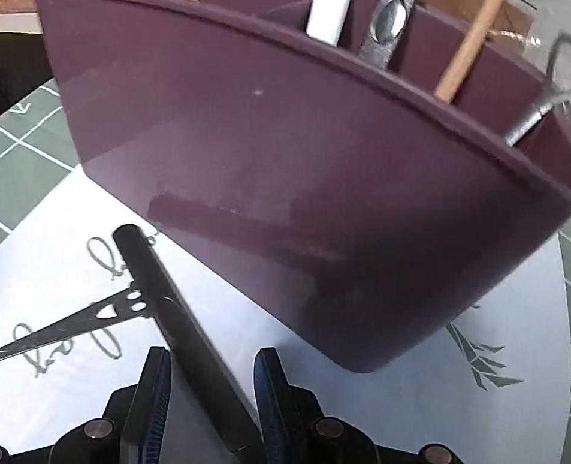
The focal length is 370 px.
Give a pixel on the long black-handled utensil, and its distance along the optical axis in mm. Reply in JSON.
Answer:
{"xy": [177, 319], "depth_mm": 131}

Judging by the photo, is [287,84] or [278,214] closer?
[287,84]

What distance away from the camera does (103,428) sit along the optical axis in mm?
67

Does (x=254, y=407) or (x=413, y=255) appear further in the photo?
(x=254, y=407)

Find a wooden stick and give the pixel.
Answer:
(491, 9)

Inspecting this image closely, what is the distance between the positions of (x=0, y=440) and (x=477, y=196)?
159mm

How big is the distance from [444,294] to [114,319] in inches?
4.50

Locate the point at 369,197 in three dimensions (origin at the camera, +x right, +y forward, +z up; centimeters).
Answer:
(1.9, 8.0, 0.8)

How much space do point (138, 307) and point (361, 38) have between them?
0.443 feet

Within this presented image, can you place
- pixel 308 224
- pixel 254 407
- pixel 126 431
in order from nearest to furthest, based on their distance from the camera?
pixel 126 431 → pixel 308 224 → pixel 254 407

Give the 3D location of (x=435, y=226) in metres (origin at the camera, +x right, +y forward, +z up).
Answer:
(0.032, 0.074, 0.002)

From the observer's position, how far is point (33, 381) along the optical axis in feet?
0.338

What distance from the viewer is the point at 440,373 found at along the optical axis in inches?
5.53

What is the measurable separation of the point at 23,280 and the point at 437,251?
0.153m

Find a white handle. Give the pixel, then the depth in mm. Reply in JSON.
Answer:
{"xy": [333, 1], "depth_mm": 110}

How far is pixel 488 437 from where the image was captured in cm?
12.5

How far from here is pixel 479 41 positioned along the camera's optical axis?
0.099m

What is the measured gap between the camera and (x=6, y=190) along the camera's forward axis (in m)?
0.151

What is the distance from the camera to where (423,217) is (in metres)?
0.075

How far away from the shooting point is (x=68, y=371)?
11.0cm
